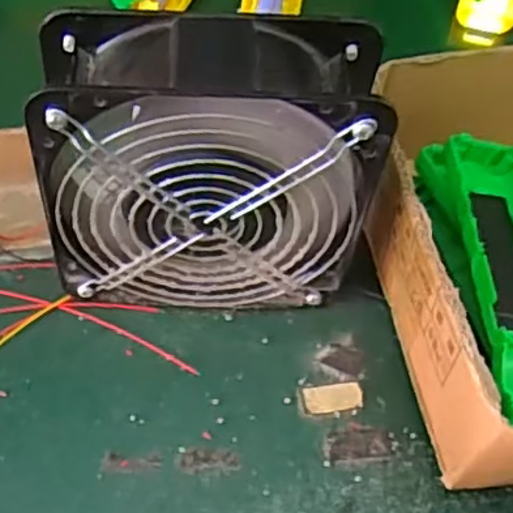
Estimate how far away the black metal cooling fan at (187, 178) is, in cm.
36.0
